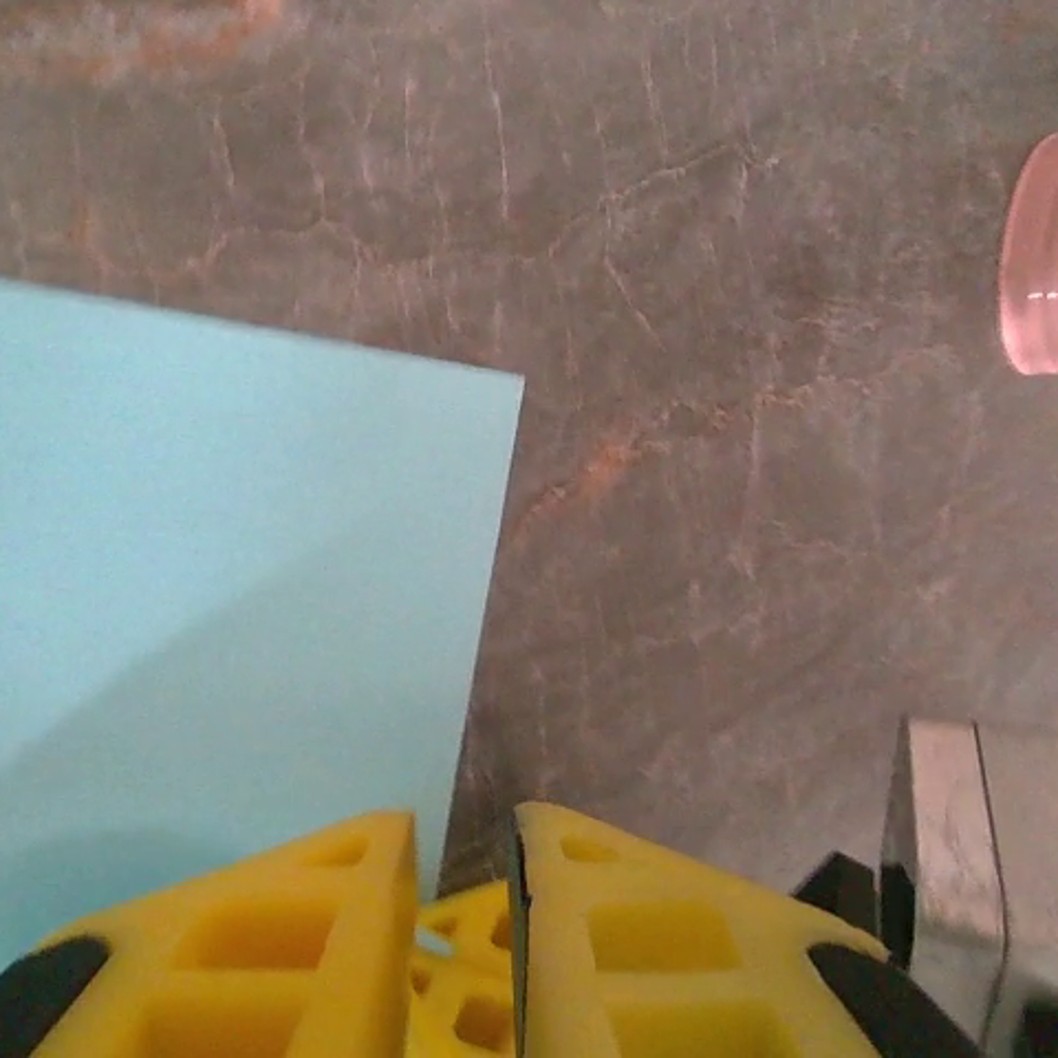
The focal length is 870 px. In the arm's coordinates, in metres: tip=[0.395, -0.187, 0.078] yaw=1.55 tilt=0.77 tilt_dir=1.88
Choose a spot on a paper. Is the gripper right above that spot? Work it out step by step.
Paper: pixel (203, 560)
Where the gripper would land: (199, 683)
Offset right in the image ≈ 0.002 m
Offset up in the image ≈ 0.020 m
Image right, in the arm's axes = (cos(yaw), sin(yaw)) = (cos(1.55), sin(1.55)) = (0.021, 1.000)
Image up, in the arm's axes = (-sin(yaw), cos(yaw)) = (-1.000, 0.021)
Move = offset right × image right + offset up × image up = 0.002 × (0.021, 1.000) + 0.020 × (-1.000, 0.021) = (-0.020, 0.002) m
Target = tip + move = (0.395, -0.187) + (-0.020, 0.002) = (0.375, -0.185) m
Distance to move = √((-0.020)² + 0.002²) = 0.02010 m
Lined up (within 0.02 m)? 0.02010 ≥ 0.02, so no
